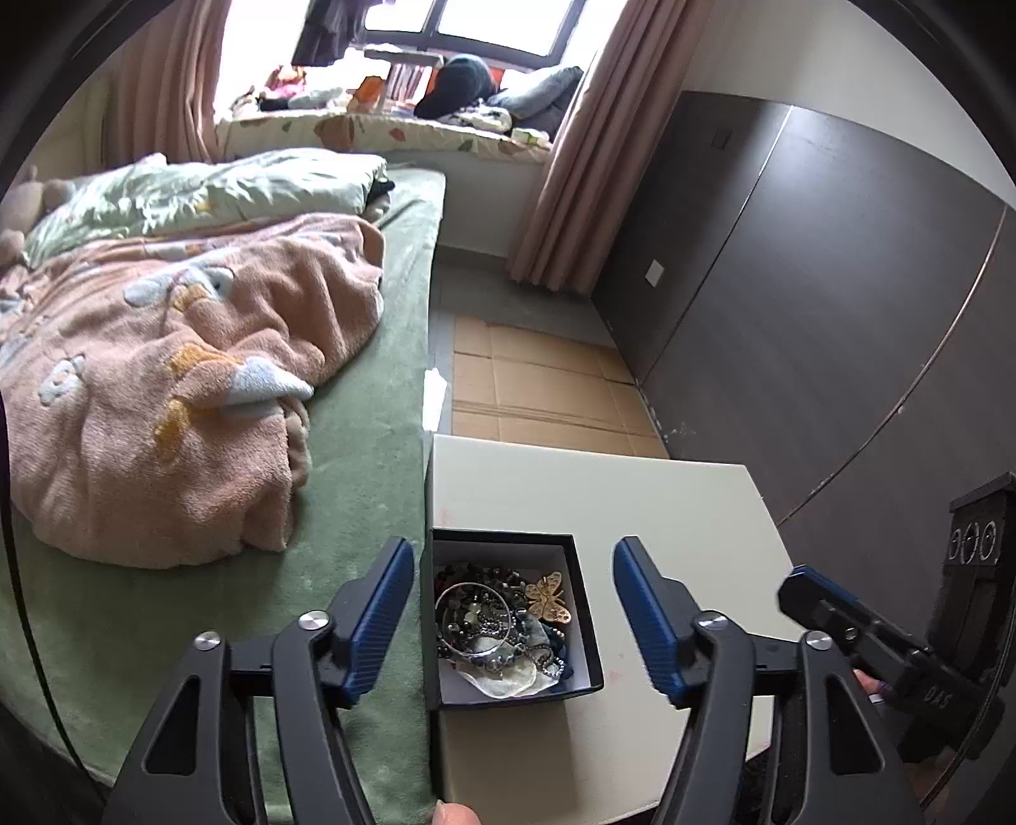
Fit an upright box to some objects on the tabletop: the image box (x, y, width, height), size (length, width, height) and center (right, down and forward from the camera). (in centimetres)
1. black jewelry box: [420, 528, 184, 183], [11.5, 11.4, 6.3], [-0.5, 13.9, 23.3] cm

